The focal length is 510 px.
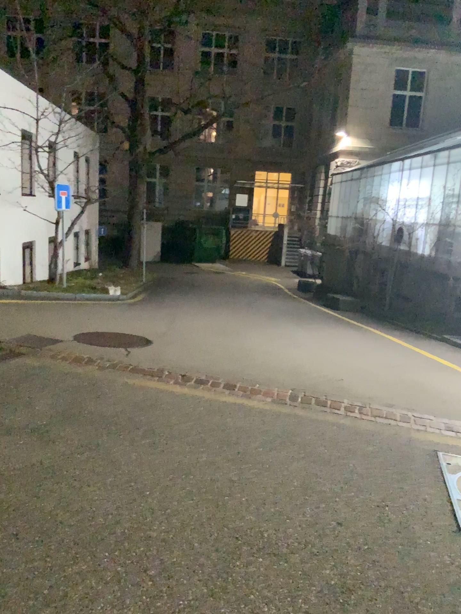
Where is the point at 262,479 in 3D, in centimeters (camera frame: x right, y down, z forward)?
(21, 117, 334)

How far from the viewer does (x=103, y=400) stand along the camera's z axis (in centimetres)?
434

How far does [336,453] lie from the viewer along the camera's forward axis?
3824 mm

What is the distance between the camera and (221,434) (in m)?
3.97

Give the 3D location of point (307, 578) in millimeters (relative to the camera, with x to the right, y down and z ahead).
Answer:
(372, 1330, 2443)

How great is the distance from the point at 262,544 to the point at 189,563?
1.35 feet

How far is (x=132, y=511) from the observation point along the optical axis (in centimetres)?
283

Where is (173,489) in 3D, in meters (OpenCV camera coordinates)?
(-0.34, 1.15, 3.10)

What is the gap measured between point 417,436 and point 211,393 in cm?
184

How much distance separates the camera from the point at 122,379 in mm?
4910

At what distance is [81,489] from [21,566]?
668mm

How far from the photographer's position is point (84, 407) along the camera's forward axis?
4148 mm

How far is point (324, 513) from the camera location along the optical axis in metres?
3.01

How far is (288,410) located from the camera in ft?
15.1

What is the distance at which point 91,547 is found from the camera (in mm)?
2498

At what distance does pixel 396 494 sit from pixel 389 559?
71 centimetres
